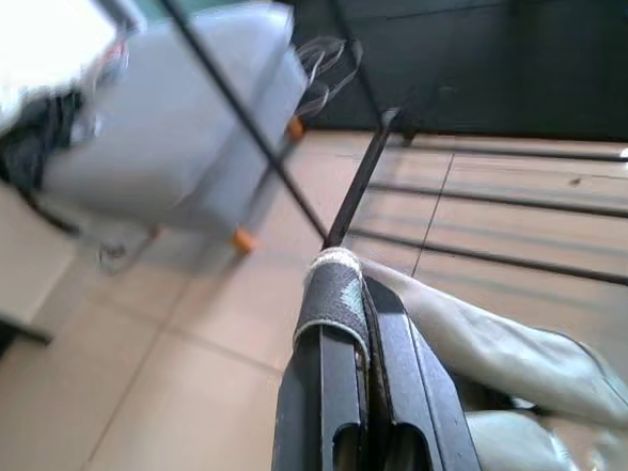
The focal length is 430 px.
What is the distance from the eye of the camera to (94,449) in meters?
0.882

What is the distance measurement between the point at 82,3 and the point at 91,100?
0.433 meters

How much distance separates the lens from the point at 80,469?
869mm

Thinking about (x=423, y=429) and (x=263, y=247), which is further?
(x=263, y=247)

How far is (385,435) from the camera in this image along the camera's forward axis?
6.3 centimetres

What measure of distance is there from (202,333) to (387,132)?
2.060 feet

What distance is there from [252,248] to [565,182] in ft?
2.186

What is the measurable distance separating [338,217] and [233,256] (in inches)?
10.61

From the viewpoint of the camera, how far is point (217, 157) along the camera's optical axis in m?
0.866

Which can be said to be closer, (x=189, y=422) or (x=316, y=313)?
(x=316, y=313)

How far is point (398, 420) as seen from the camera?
0.062 meters

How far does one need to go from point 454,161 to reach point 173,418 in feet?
2.585

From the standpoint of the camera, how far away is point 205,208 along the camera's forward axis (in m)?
0.861

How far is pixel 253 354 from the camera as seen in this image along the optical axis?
869 mm

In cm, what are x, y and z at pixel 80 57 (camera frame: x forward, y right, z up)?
(115.1, -62.8, 48.0)

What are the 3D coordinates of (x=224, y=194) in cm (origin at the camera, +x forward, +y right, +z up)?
(91.4, -19.0, 8.7)

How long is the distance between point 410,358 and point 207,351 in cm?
89.7

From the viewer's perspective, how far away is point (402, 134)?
1023 mm

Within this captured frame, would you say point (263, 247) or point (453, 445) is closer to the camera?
point (453, 445)

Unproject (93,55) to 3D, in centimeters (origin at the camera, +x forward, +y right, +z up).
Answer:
(114.8, -59.2, 48.5)

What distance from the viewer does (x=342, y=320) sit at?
77 mm
